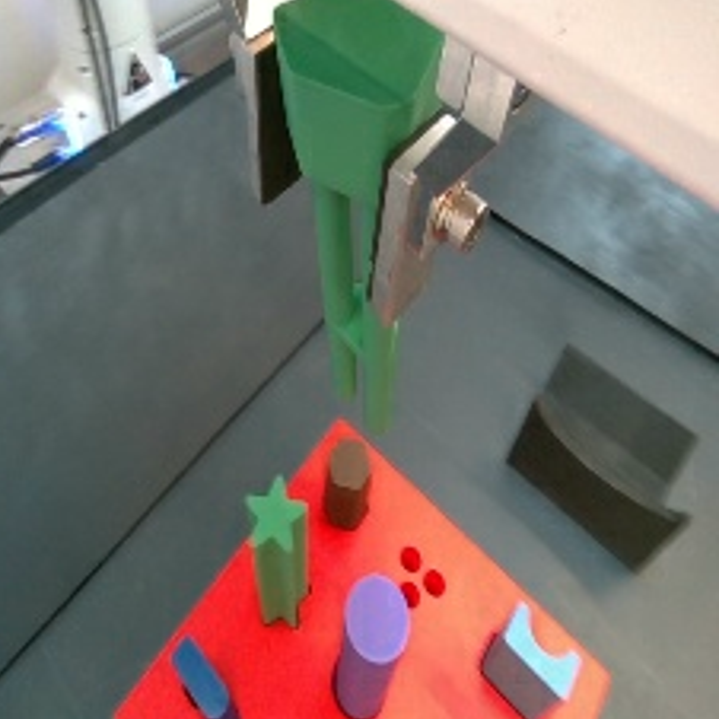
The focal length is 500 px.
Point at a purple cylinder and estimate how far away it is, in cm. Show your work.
Pixel: (376, 621)
Endpoints: (343, 642), (403, 651)
Size in the image = sqrt((403 - 343)**2 + (651 - 642)**2) = 61 px
Physical size ~ 2.9 cm
Depth = focal length * physical size / size in the image = 500 * 2.9 / 61 = 23.8 cm
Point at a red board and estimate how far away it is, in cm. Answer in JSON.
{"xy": [278, 676], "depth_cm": 32.6}
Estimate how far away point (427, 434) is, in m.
0.474
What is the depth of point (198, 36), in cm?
93.1
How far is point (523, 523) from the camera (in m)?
0.428
